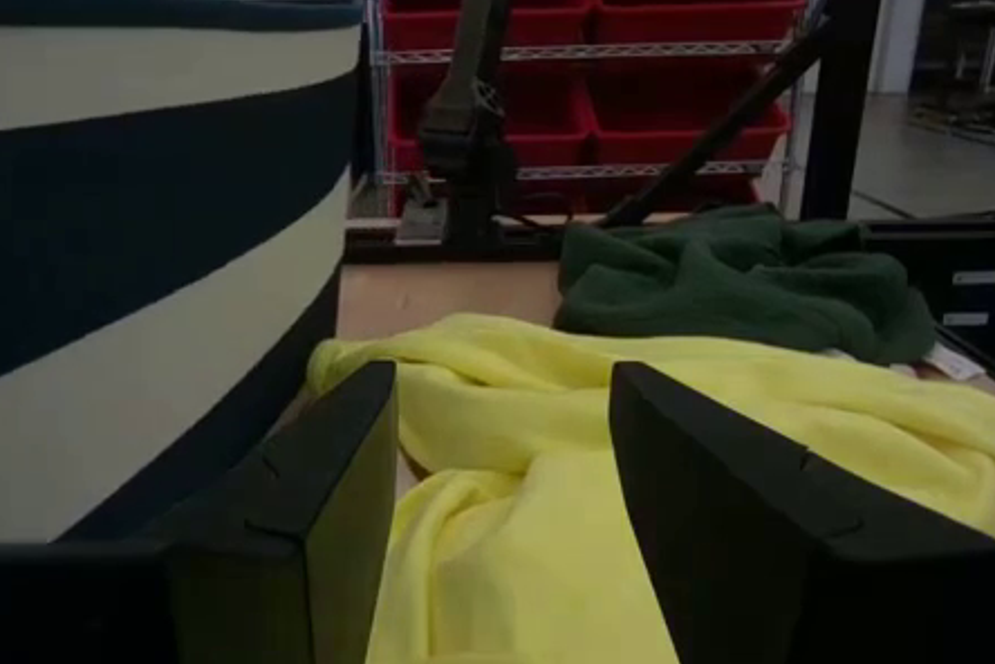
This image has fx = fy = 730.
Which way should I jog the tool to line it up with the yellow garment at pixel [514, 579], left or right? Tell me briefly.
Right, I think.
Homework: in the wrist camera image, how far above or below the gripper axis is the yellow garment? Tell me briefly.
Moving 11.7 cm down aligns it.
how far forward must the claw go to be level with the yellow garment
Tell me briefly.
Around 8.9 cm to go.
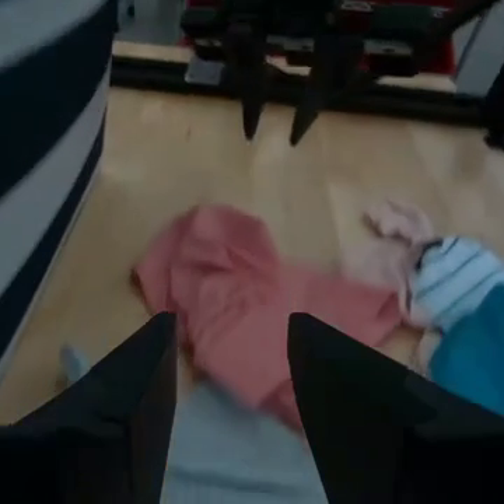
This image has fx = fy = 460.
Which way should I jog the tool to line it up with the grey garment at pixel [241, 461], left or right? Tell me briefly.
Right, I think.
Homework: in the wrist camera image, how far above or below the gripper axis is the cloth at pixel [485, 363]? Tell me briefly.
Moving 11.8 cm down aligns it.
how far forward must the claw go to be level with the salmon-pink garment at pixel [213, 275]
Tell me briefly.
Around 24.4 cm to go.
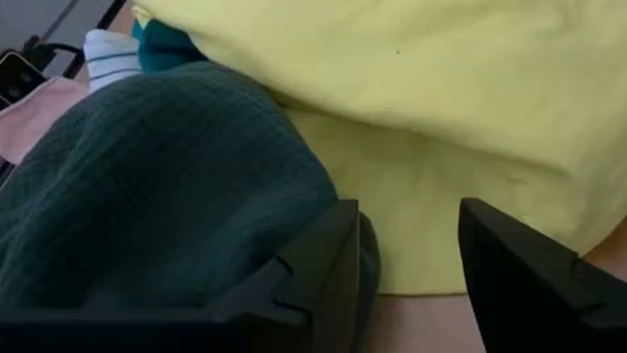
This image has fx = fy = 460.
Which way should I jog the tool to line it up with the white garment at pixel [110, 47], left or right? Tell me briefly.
Left, I think.
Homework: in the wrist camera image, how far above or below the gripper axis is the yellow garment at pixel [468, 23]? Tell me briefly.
Moving 3.4 cm up aligns it.
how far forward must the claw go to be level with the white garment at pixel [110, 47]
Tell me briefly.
Around 23.2 cm to go.
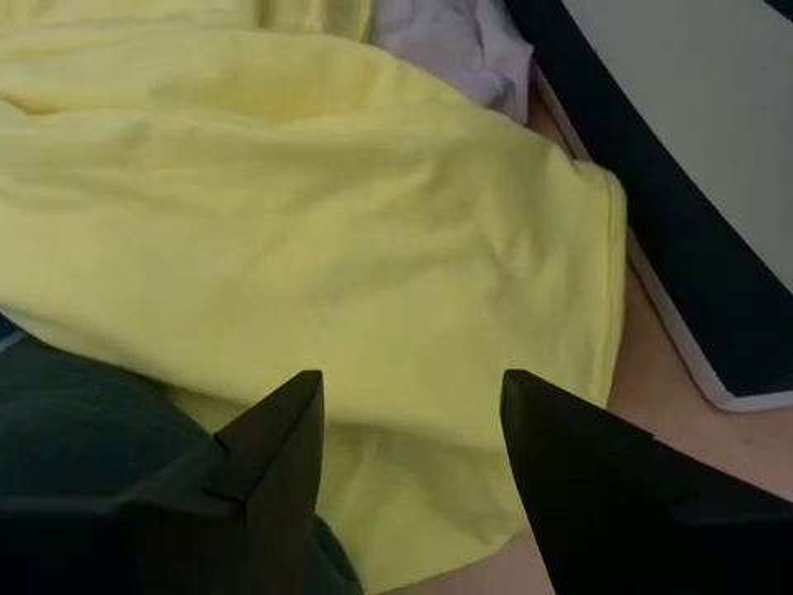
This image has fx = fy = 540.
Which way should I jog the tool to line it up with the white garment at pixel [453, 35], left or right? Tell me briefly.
Right, I think.
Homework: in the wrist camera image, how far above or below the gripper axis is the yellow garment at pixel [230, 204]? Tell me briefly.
Moving 1.5 cm up aligns it.
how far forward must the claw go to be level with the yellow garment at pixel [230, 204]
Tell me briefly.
Around 12.5 cm to go.
